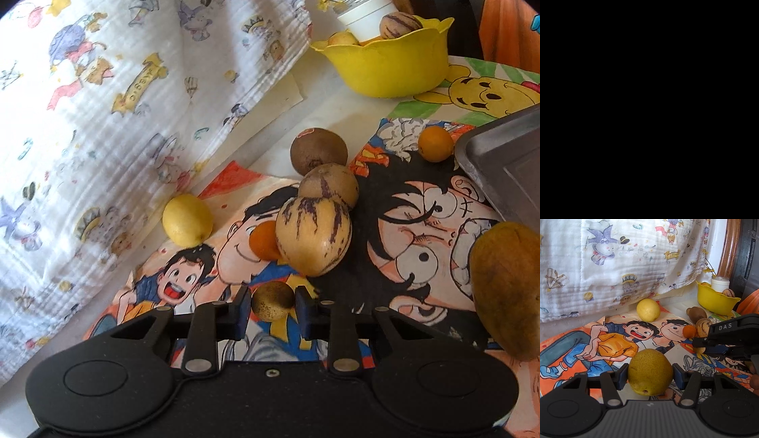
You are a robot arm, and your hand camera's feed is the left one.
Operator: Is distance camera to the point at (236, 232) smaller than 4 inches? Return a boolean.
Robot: false
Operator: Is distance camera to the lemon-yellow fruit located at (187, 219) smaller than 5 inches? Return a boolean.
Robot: false
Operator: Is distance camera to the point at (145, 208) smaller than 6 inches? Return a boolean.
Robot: false
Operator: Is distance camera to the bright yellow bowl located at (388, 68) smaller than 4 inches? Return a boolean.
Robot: false
